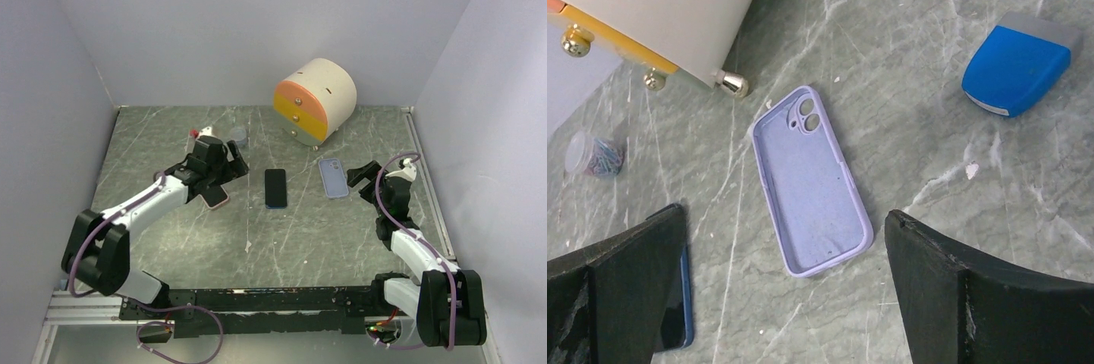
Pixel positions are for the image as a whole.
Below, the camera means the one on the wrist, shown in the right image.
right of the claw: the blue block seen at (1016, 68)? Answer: yep
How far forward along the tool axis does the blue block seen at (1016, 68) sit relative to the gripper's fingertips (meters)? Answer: 0.087 m
